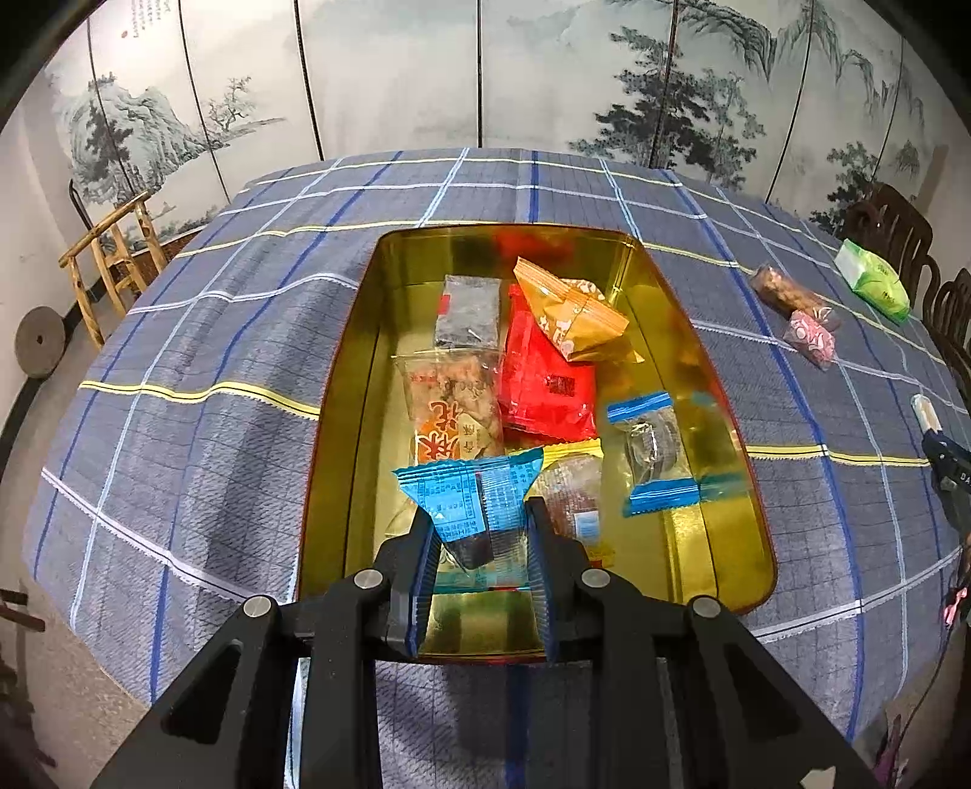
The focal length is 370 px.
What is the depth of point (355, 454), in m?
0.174
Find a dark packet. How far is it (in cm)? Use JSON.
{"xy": [468, 310], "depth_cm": 20.7}
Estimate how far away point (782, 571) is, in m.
0.142
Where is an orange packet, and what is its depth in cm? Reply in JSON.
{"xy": [568, 313], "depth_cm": 18.5}
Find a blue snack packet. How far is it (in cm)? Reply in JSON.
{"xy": [471, 495], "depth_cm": 10.5}
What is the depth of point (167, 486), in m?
0.171
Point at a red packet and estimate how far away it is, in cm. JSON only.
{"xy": [544, 383], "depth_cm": 19.4}
